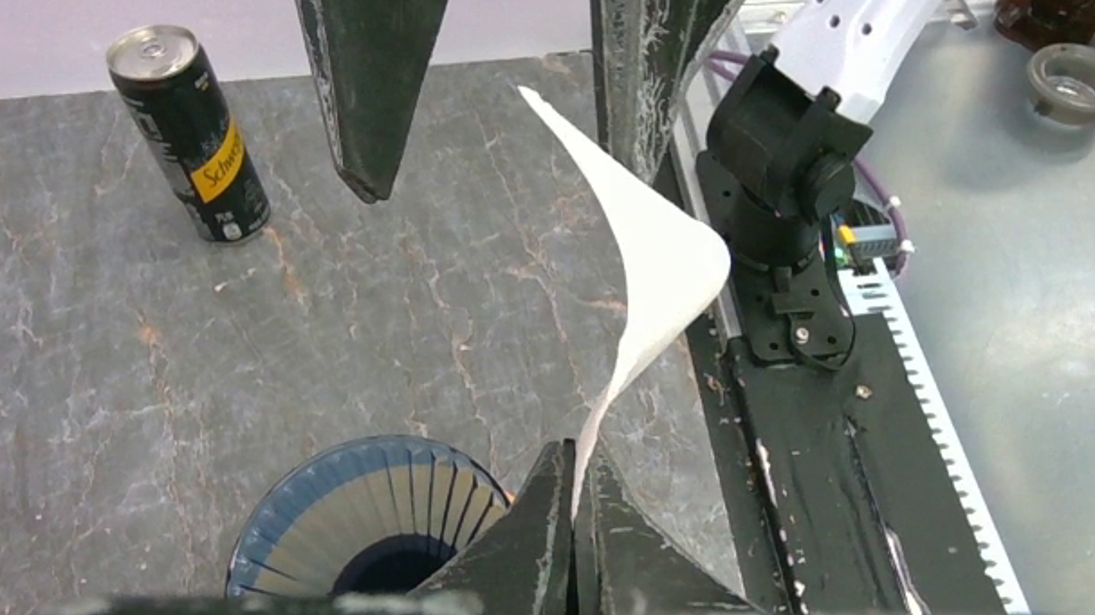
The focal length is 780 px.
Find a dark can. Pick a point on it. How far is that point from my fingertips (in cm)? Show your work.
Where the fingertips would meet: at (576, 458), depth ≈ 14.9 cm
Dark can: at (156, 56), depth ≈ 46.5 cm
Ahead = object depth - fingertip depth = 46.5 - 14.9 = 31.6 cm
Right of the fingertips ≈ -25.7 cm
Down from the fingertips ≈ -20.2 cm
Total distance = √(ahead² + right² + down²) = √(31.6² + (-25.7)² + (-20.2)²) = 45.5 cm
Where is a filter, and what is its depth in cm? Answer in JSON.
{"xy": [374, 513], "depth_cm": 29.7}
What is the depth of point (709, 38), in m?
0.153
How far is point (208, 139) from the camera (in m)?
0.500
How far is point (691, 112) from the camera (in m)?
0.647
